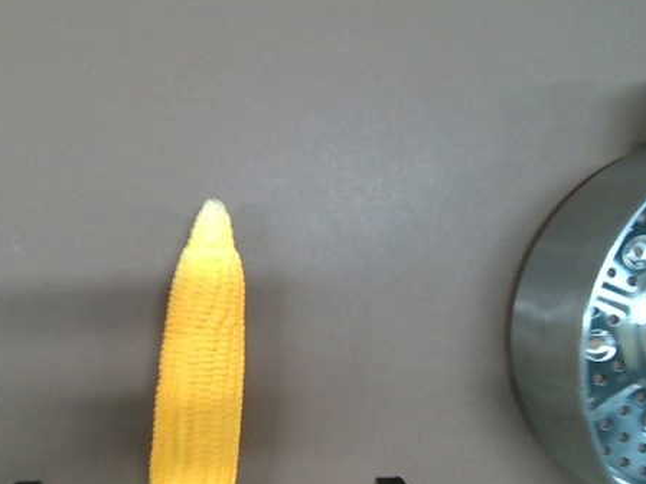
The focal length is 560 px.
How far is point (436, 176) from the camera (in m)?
0.327
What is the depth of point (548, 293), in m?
0.283
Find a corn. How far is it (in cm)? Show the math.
Pixel: (199, 376)
Endpoints: (157, 375), (243, 382)
Apparent span = √((243 − 157)² + (382 − 375)²) = 86 px
Physical span ≈ 4.8 cm
Distance = focal length × physical span / apparent span = 560 × 4.8 / 86 = 31.3 cm
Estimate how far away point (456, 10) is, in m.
0.318
